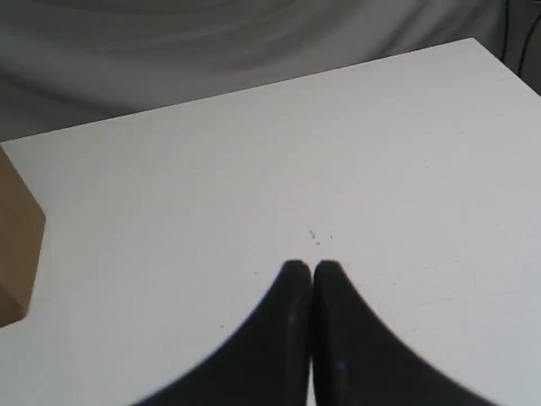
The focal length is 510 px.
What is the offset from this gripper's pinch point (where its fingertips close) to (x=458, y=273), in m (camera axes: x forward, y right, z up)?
(0.227, 0.120, -0.026)

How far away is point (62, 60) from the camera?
1.085 m

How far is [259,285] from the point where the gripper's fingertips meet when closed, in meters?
0.269

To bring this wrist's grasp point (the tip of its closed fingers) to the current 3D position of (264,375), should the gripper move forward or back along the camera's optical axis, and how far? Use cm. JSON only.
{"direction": "back", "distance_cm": 5.2}

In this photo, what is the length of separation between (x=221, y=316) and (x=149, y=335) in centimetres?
5.1

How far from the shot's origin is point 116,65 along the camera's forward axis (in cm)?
110.8

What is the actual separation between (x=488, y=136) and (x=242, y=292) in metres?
0.271

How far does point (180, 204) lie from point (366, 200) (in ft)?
0.590

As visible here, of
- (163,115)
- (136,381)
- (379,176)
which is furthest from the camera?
(163,115)

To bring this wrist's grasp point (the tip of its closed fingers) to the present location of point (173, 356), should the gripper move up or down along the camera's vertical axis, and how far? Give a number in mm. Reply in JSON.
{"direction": "down", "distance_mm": 78}

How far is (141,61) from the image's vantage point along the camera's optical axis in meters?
1.113

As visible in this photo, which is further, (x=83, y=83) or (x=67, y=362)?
(x=83, y=83)

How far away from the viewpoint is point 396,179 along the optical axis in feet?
1.476

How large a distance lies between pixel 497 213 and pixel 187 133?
14.52 inches

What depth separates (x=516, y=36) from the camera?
1.126 metres

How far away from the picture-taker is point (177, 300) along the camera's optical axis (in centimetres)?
39.5

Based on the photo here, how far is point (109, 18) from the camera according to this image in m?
1.053

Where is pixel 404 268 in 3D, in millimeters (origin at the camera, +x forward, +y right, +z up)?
(365, 96, -47)

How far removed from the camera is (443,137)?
484 mm

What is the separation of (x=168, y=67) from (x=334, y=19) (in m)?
0.381

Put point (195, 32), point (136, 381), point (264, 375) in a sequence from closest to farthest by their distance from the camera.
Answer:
point (264, 375), point (136, 381), point (195, 32)

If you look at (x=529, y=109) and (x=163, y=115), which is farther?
(x=163, y=115)

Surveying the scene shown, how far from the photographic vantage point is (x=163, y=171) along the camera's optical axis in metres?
0.558

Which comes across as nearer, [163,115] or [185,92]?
[163,115]

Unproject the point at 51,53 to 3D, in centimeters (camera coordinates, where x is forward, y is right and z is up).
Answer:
(107.3, -44.3, 30.5)

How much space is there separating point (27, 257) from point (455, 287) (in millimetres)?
346

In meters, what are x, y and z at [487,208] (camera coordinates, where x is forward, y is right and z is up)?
(0.392, 0.170, -0.004)
